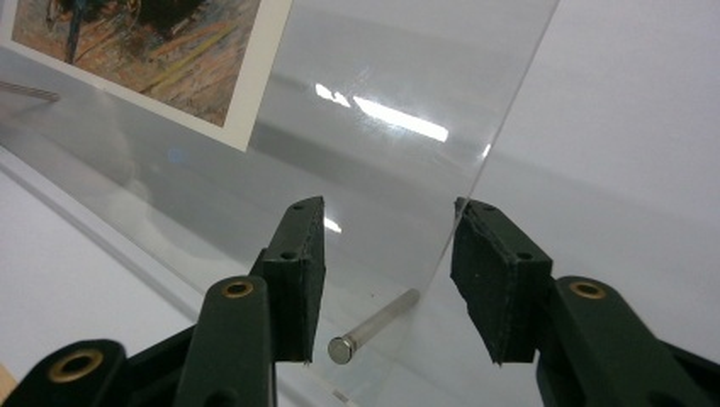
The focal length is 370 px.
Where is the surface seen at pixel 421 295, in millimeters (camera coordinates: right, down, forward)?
(28, 42, 167)

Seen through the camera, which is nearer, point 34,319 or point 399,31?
point 34,319

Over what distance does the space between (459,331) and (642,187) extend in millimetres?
126

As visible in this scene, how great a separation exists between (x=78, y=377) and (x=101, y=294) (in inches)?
6.25

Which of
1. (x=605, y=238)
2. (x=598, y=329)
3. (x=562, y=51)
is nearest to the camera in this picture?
(x=598, y=329)

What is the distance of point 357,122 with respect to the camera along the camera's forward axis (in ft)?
0.786

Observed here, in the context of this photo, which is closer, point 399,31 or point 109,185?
point 109,185

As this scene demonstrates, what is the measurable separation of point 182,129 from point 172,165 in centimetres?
3.2

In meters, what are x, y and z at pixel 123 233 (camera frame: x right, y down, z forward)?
(-0.131, 0.017, 0.203)

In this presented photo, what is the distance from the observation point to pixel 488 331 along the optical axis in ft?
0.271

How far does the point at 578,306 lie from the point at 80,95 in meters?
0.352

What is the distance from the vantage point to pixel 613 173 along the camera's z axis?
19.8 centimetres

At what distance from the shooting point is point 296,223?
0.091 meters

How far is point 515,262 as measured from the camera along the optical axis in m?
0.073

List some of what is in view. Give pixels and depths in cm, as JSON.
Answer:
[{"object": "pin", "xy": [379, 323], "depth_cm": 16.1}]

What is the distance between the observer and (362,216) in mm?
196

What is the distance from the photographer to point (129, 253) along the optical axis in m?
0.192

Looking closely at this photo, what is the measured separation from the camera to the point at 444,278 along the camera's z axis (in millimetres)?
177
